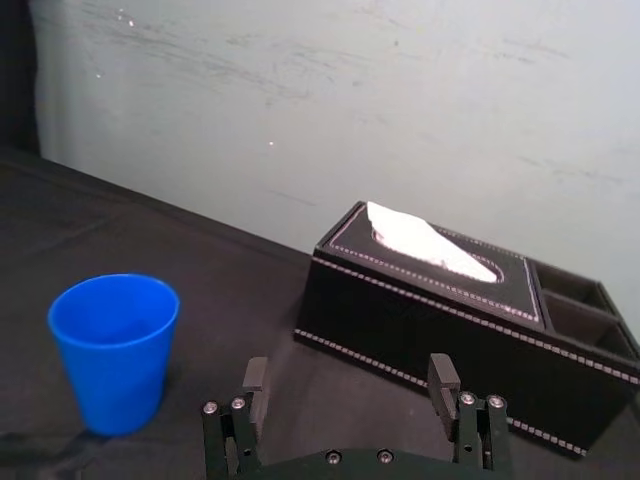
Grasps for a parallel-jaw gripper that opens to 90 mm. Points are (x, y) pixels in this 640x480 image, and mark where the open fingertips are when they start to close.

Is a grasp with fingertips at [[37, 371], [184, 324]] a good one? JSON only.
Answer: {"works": true}

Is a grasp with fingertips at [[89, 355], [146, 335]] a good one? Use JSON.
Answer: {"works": false, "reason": "too_narrow"}

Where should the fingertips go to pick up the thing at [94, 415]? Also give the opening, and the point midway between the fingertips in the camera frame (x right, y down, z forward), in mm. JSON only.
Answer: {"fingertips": [[30, 358], [194, 336]], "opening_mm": 86, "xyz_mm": [-120, 59, 231]}

